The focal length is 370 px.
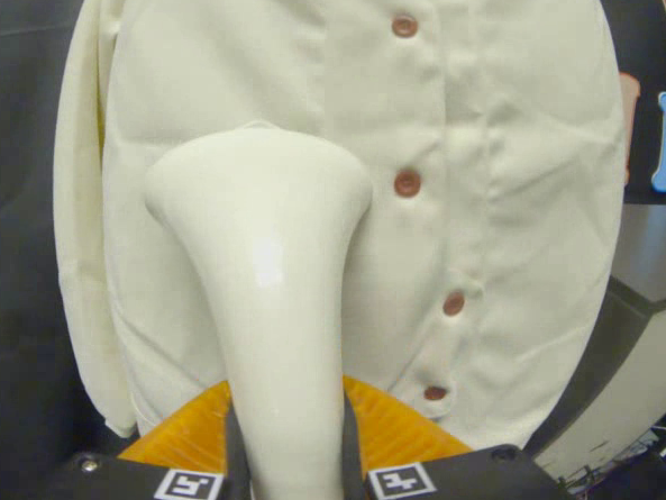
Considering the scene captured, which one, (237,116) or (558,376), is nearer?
(237,116)

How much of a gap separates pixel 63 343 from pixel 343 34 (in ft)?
1.347

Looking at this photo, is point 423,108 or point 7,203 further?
point 7,203

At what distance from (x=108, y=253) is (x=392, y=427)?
19.4 cm

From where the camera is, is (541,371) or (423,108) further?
(541,371)

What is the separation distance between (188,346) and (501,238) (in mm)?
205

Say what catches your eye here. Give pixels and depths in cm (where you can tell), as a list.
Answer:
- cream button-up shirt (468, 143): 18.4 cm
- white garment steamer (266, 278)

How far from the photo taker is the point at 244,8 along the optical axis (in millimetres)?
154

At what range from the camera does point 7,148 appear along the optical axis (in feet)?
0.785

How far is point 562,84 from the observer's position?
0.178 m

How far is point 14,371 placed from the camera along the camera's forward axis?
0.258m

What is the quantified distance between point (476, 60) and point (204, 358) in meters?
0.264

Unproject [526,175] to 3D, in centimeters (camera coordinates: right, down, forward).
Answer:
(11.5, -4.7, 19.2)

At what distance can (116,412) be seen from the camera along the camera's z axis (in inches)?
10.08

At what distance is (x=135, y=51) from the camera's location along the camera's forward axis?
0.516ft

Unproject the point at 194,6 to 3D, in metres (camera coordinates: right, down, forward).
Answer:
(-0.074, -0.155, 0.150)

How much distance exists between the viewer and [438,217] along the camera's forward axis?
0.191 metres

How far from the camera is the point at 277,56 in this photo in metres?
0.165
